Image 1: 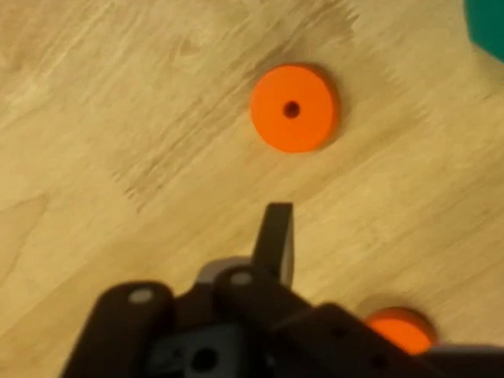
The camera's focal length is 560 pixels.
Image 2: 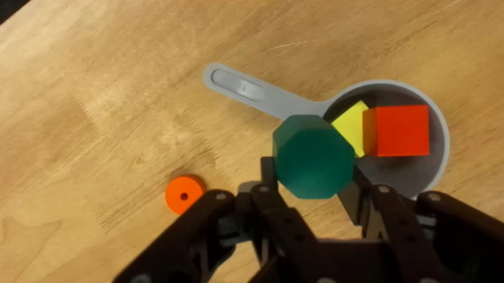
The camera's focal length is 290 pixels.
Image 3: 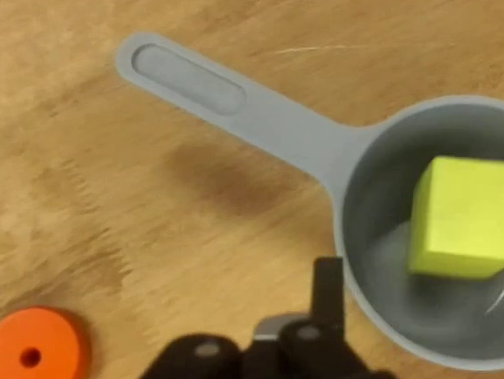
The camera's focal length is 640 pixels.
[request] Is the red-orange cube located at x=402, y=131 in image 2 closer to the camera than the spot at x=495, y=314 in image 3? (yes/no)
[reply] yes
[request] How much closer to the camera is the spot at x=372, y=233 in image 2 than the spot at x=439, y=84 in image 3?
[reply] 154 mm
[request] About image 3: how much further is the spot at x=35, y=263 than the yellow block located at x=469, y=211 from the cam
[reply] 54 mm
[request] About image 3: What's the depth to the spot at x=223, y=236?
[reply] 258 mm
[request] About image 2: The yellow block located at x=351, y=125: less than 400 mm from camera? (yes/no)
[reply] yes
